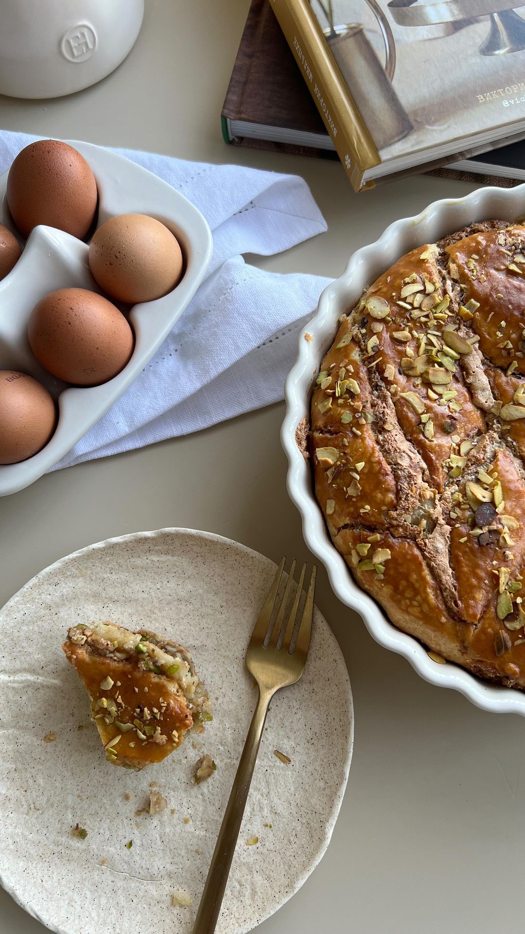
Looking at the fork tines near x=287, y=626, how wide is it? I need it in cm. Format: JSON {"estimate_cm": 2.3}
How long is the fork tines near x=287, y=626 please? I need it in cm. Format: JSON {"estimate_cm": 4.2}
To pick up the brown egg near x=79, y=336, how wide is it across? I need it in cm. Format: JSON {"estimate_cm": 4.7}
